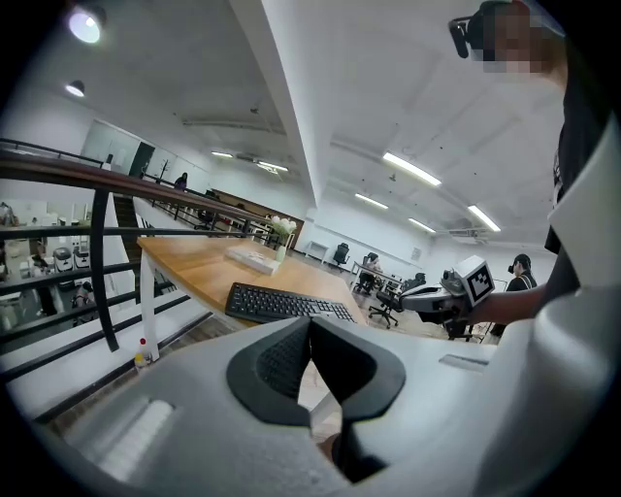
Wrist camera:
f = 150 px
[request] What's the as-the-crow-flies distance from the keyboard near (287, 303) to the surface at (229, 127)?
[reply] 5.67 m
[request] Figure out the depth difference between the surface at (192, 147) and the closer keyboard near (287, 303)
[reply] 3.88 m
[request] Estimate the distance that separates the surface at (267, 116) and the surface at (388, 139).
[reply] 2.97 m
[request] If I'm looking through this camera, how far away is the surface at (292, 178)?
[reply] 5.96 m
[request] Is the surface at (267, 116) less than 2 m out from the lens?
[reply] no
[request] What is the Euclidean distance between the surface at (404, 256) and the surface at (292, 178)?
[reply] 6.03 m
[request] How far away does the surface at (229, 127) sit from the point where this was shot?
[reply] 3.59 m
